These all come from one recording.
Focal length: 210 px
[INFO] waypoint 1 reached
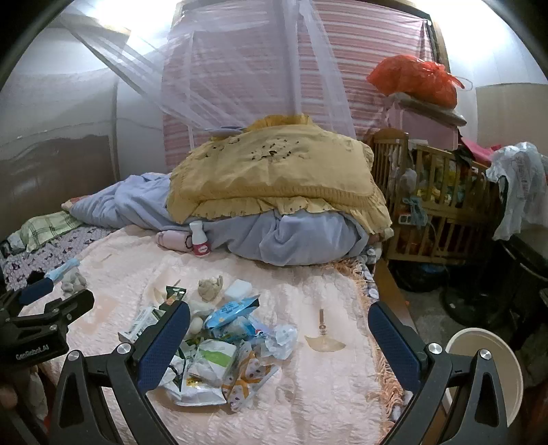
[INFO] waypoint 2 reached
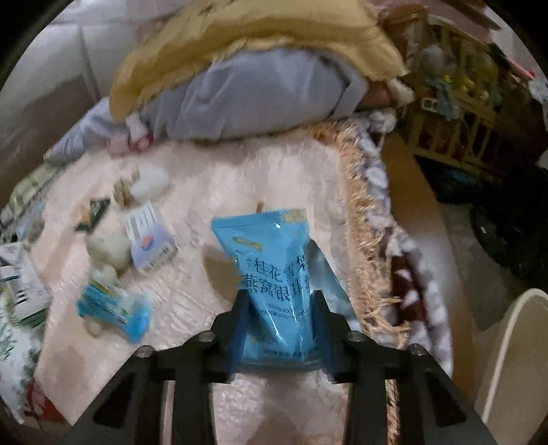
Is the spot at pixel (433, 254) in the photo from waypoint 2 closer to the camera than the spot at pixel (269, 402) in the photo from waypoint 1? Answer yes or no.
Yes.

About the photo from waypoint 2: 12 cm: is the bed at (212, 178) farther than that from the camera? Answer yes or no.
Yes.

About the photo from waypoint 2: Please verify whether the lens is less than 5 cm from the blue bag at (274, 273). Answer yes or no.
No.

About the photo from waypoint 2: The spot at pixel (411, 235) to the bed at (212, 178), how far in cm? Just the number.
23.4

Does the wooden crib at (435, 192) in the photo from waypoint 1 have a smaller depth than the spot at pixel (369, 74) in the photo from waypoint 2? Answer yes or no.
No.

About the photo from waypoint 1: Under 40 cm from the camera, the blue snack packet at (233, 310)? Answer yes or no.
Yes.

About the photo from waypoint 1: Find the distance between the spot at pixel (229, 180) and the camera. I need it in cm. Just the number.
55.0

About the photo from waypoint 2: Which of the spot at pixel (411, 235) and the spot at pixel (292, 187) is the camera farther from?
spot at pixel (292, 187)

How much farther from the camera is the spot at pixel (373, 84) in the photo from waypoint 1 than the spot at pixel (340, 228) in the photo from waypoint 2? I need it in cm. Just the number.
84.9

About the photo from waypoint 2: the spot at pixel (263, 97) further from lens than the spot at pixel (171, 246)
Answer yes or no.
Yes.

